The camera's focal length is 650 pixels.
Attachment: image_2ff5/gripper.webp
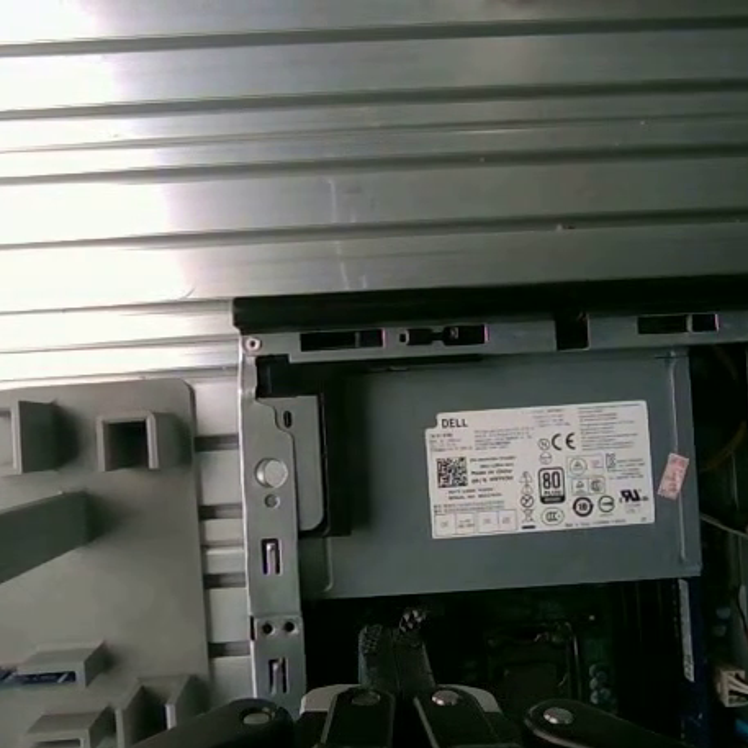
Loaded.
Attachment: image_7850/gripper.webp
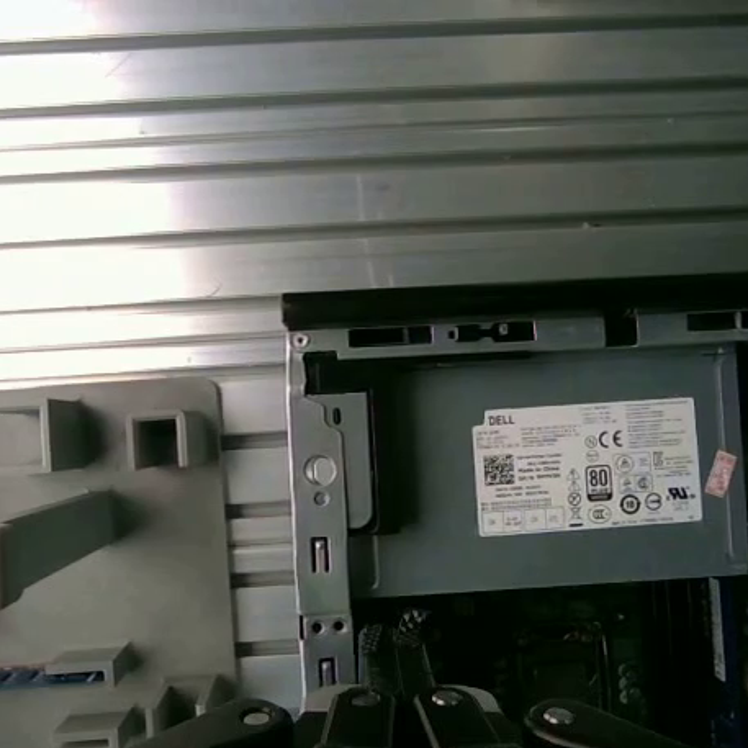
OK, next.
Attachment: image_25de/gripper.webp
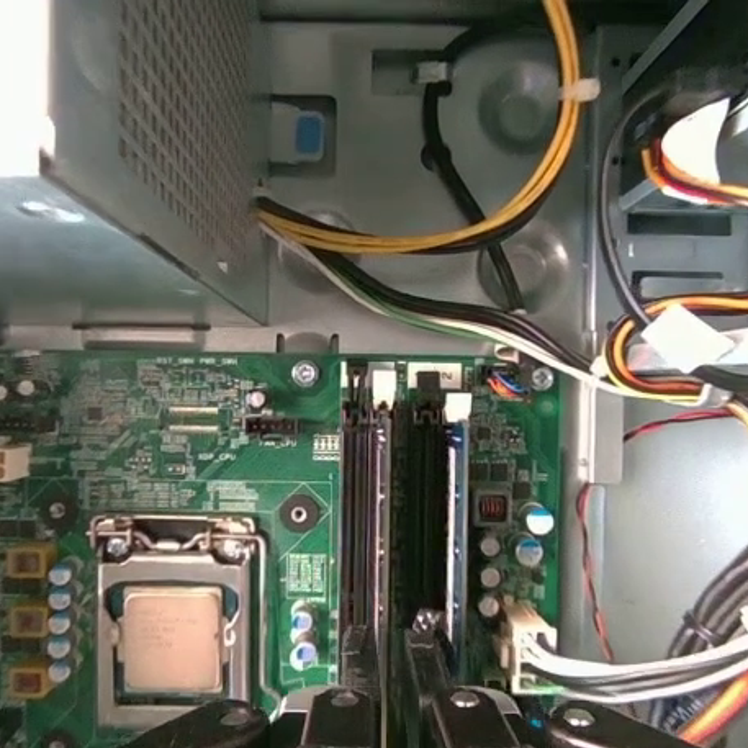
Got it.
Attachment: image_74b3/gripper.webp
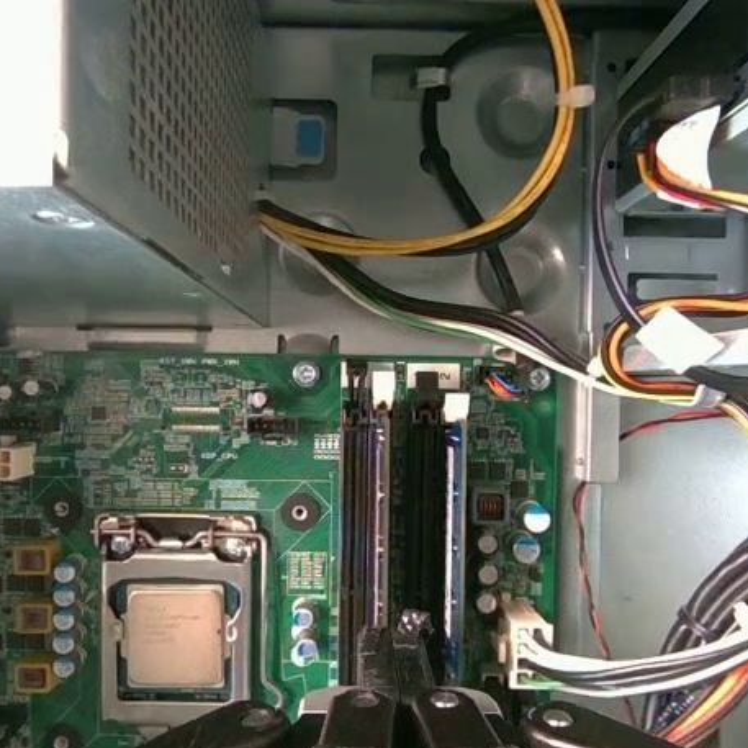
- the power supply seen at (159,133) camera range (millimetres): 92
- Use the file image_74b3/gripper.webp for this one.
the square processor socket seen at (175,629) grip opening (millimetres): 31
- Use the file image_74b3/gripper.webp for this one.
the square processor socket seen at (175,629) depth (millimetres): 198
